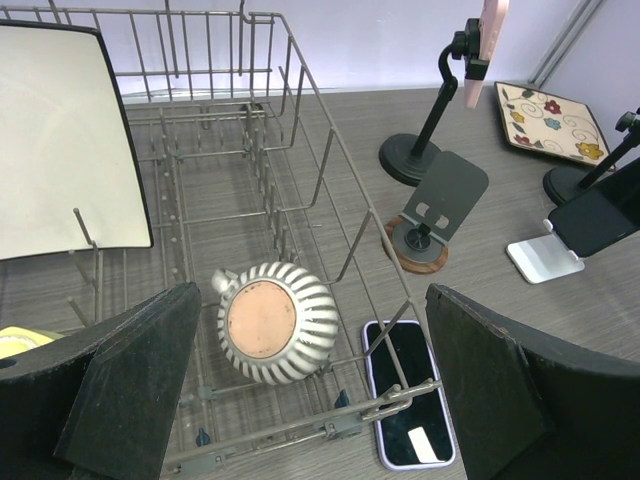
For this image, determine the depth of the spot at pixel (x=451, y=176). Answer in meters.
0.45 m
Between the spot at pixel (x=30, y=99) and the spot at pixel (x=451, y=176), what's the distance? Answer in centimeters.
40 cm
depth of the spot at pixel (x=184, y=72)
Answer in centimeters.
54 cm
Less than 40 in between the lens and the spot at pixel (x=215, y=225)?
yep
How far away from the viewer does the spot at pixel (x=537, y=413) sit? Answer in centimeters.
7 cm
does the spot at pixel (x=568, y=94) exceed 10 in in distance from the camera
yep
